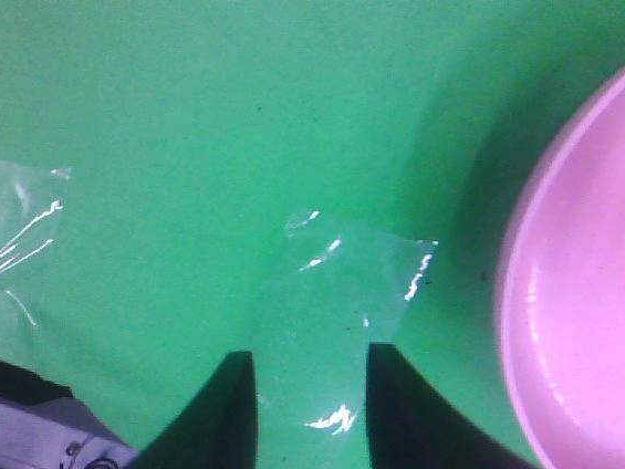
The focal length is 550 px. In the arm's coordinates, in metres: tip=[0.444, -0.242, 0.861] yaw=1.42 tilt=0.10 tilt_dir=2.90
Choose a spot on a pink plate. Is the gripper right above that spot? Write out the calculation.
Pink plate: at (585, 332)
Where the gripper would land: (301, 267)
Error right in the image: about 0.115 m
Error up in the image: about -0.023 m
Image right, in the arm's axes = (cos(yaw), sin(yaw)) = (cos(1.42), sin(1.42)) = (0.150, 0.989)
Image up, in the arm's axes = (-sin(yaw), cos(yaw)) = (-0.989, 0.150)
Move = error right * image right + error up * image up = 0.115 * (0.150, 0.989) + (-0.023) * (-0.989, 0.150) = (0.040, 0.110) m
New position = tip + move = (0.444, -0.242) + (0.040, 0.110) = (0.484, -0.132) m
Distance to move = sqrt(0.040^2 + 0.110^2) = 0.117 m
Lined up (within 0.02 m)? 0.117 >= 0.02, so no
